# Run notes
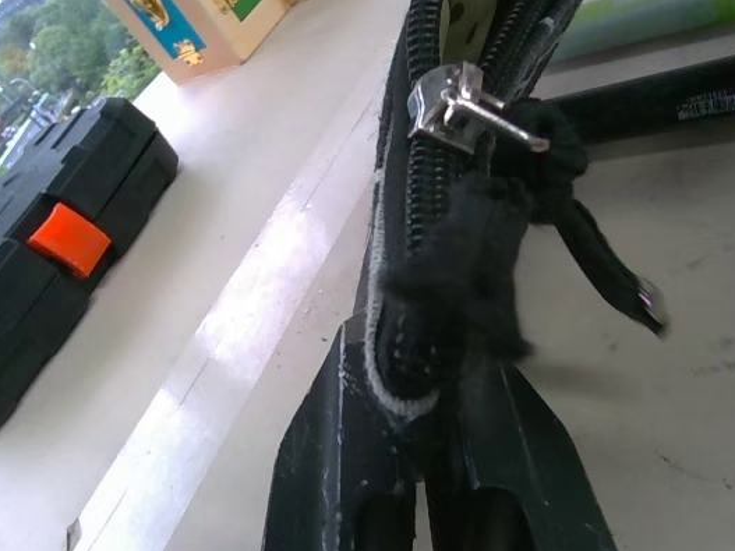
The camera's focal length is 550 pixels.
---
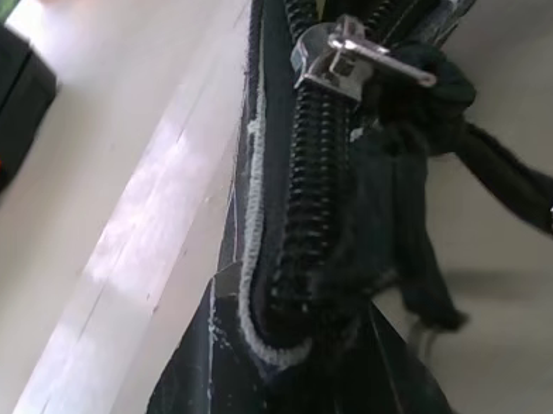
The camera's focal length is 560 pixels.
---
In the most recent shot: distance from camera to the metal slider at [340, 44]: 3 inches
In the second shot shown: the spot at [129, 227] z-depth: 9 inches
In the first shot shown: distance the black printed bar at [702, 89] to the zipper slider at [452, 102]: 5 inches
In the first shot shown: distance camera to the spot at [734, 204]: 6 inches
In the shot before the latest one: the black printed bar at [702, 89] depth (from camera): 6 inches
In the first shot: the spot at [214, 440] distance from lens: 7 inches
